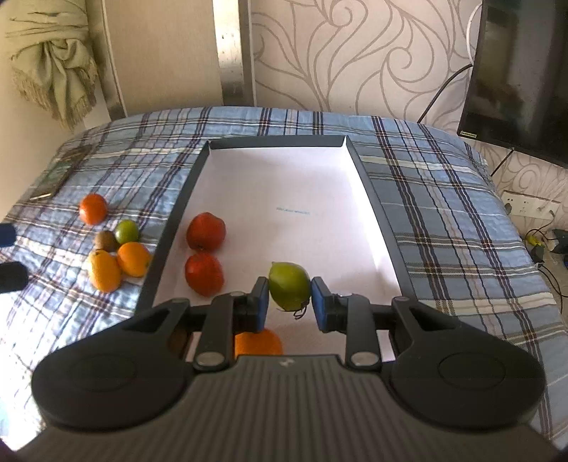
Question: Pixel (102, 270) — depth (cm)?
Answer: roughly 17.9 centimetres

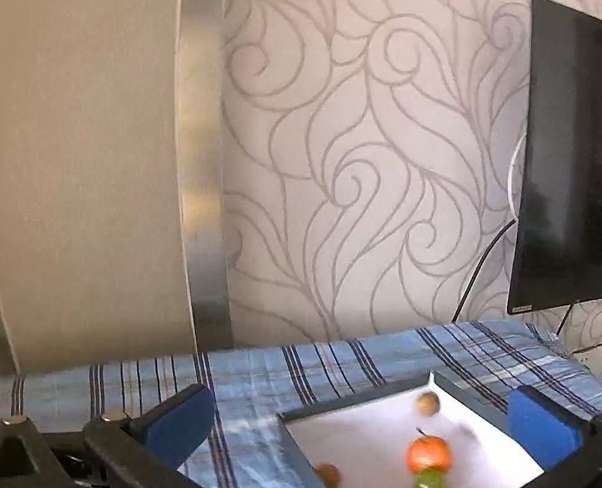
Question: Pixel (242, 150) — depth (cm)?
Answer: roughly 61.7 centimetres

